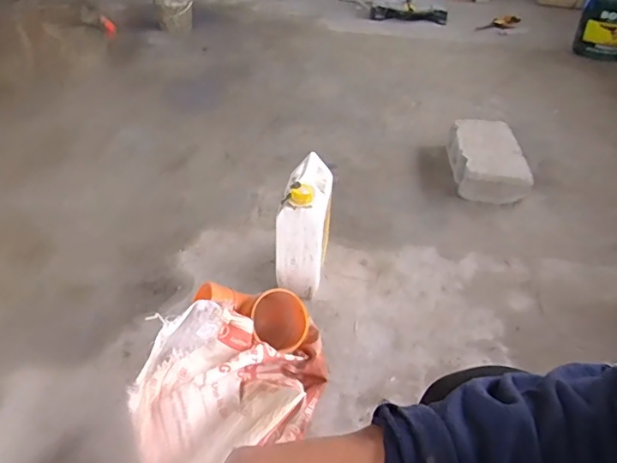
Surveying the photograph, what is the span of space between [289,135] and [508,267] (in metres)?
0.818

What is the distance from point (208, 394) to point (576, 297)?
892 mm

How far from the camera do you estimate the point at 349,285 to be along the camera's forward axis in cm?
121.2

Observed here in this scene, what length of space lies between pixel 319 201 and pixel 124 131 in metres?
1.075

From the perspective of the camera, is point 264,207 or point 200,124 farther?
point 200,124

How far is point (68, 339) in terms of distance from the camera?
3.370ft

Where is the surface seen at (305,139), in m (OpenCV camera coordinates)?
(-0.010, -0.303, 1.712)

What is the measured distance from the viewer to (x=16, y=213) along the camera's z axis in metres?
1.357

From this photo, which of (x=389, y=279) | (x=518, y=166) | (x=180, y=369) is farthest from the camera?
(x=518, y=166)

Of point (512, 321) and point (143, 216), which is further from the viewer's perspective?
point (143, 216)

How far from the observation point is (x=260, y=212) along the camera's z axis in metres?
1.430

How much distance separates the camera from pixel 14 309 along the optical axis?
107.8cm

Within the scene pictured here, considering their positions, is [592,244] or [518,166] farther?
[518,166]

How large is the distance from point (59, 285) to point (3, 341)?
147mm

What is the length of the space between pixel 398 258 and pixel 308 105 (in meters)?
0.789

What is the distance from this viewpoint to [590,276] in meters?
1.301

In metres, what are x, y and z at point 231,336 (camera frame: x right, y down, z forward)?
(-0.134, 0.183, 0.906)

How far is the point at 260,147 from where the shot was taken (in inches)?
66.82

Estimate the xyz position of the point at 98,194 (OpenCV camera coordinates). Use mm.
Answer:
(-577, -103, 1427)

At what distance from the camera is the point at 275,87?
200.9cm

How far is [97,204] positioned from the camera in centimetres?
141.1

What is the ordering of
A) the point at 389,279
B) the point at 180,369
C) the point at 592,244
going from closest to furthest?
the point at 180,369, the point at 389,279, the point at 592,244

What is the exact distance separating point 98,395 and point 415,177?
107.9 centimetres
